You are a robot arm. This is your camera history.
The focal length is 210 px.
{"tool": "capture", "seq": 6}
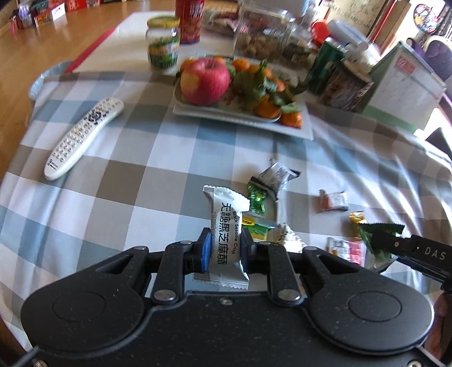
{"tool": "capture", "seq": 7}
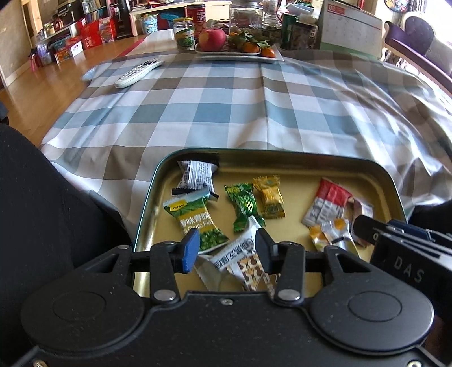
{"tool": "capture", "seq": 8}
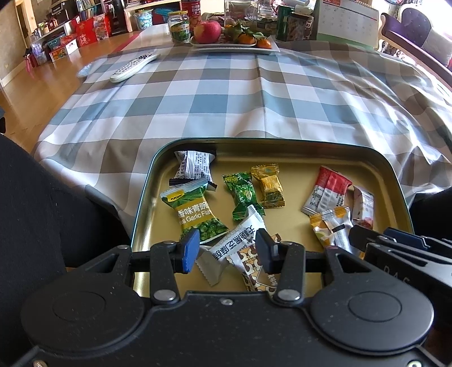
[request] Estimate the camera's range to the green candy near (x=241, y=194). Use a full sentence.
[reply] The green candy near (x=241, y=194) lies at roughly 21.9 cm from the camera.
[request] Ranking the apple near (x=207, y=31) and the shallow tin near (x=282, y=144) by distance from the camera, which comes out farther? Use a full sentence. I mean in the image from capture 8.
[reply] From the camera's viewpoint, the farther of the apple near (x=207, y=31) and the shallow tin near (x=282, y=144) is the apple.
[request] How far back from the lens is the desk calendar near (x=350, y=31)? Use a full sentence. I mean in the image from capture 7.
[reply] The z-distance from the camera to the desk calendar near (x=350, y=31) is 46.0 cm.
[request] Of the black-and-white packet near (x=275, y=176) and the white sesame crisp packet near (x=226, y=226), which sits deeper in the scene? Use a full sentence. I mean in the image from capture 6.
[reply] Of the black-and-white packet near (x=275, y=176) and the white sesame crisp packet near (x=226, y=226), the one farther from the camera is the black-and-white packet.
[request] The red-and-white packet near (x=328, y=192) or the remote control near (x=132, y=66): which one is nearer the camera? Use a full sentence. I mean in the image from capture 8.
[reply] When the red-and-white packet near (x=328, y=192) and the remote control near (x=132, y=66) are compared by distance to the camera, the closer is the red-and-white packet.
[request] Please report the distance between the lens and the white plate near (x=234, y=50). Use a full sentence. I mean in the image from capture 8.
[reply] Along the camera's viewing axis, the white plate near (x=234, y=50) is 49.6 cm out.
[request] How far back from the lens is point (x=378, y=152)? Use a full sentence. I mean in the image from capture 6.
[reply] The estimated depth of point (x=378, y=152) from the camera is 38.1 cm.
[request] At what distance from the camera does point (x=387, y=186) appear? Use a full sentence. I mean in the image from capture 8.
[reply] Point (x=387, y=186) lies at roughly 22.5 cm from the camera.
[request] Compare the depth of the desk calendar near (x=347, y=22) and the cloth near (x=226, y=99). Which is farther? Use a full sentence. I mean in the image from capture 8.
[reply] Comparing how far the desk calendar near (x=347, y=22) and the cloth near (x=226, y=99) are from the camera, the farther is the desk calendar.
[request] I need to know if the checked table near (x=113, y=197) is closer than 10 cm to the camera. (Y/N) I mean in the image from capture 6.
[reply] N
